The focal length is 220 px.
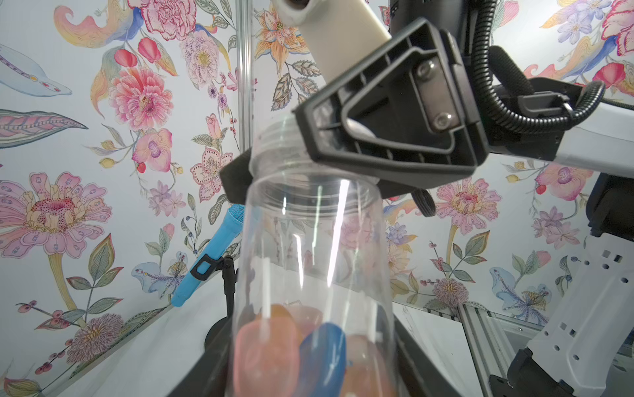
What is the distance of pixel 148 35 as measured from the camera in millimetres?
483

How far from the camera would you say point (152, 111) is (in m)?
0.508

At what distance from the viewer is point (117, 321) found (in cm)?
49.1

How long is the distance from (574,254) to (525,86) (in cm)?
65.4

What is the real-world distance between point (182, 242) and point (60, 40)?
451 mm

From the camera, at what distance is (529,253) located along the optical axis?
0.570 metres

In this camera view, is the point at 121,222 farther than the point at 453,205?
No

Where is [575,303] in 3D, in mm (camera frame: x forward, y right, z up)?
(297, 351, -139)

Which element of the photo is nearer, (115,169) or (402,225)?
(115,169)

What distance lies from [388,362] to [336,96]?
0.077 m

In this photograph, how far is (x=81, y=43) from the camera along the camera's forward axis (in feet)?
1.272

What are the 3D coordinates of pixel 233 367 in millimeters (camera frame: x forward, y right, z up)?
(66, -24, -48)

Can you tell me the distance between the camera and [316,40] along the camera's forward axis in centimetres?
12.3

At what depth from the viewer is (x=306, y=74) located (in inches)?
27.24

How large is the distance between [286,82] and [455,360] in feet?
2.708

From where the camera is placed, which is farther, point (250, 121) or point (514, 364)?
point (250, 121)

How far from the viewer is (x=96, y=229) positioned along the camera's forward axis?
437mm
